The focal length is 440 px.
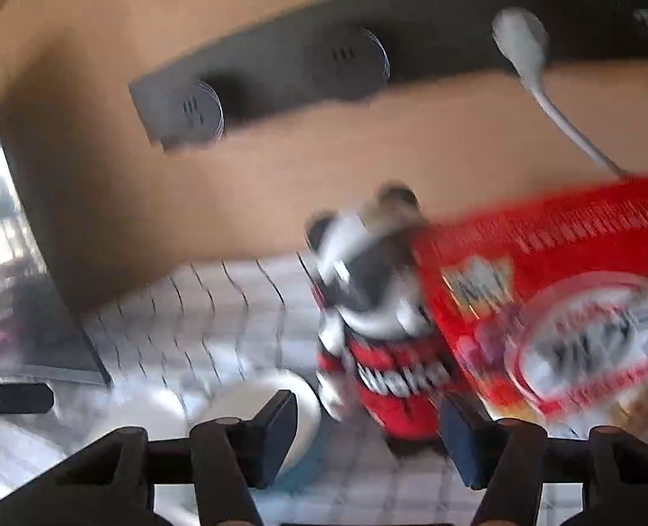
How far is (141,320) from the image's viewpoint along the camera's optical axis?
56.7 centimetres

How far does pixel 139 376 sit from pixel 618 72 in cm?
65.3

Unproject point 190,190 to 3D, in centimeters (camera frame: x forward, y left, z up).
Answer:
(46.4, 14.4, 7.9)

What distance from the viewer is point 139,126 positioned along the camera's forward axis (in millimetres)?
440

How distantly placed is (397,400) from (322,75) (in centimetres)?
25.8

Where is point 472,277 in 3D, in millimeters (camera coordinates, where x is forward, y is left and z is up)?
(264, -91, -8)

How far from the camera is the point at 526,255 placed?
0.251 m

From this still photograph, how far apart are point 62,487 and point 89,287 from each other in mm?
633

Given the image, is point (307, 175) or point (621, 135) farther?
point (307, 175)

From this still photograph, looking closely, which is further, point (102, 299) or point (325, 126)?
point (102, 299)

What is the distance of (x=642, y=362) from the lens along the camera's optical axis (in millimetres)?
256

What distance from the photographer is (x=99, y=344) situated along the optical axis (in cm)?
60.8

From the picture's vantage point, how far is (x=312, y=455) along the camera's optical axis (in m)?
0.363

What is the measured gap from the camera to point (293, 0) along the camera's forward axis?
31.8cm

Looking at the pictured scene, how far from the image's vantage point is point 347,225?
0.958ft

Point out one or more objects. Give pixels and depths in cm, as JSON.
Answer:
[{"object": "bowl", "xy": [239, 398], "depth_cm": 44.8}, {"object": "plush toy", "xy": [378, 323], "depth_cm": 30.0}, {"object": "red box", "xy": [588, 305], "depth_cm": 26.2}]

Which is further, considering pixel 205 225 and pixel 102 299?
pixel 102 299

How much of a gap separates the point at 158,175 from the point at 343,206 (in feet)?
0.705
